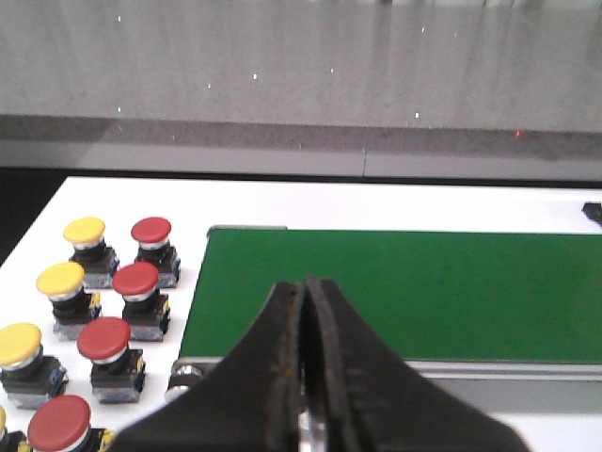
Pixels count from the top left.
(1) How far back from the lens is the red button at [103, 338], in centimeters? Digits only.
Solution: 34.8
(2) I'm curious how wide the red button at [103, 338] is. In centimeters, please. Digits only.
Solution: 3.8
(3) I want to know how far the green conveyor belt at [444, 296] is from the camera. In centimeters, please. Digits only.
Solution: 39.5
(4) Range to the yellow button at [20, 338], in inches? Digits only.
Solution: 13.6
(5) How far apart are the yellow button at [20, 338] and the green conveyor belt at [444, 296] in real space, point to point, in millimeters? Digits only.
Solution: 336
